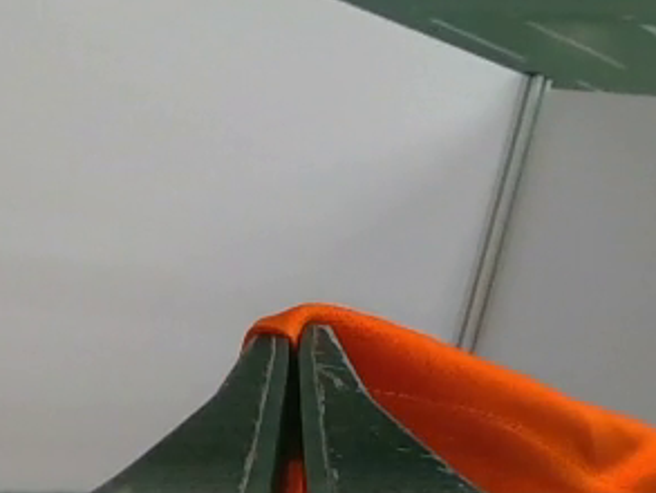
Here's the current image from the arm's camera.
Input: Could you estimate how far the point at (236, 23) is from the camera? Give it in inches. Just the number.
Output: 35.4
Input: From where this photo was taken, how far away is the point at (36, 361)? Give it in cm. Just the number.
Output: 84.3
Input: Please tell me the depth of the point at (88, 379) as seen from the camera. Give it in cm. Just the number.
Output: 87.9
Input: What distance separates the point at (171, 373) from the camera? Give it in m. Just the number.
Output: 0.933
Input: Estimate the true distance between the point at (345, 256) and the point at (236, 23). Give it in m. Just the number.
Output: 0.301
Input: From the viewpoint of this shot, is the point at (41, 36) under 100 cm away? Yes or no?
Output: yes
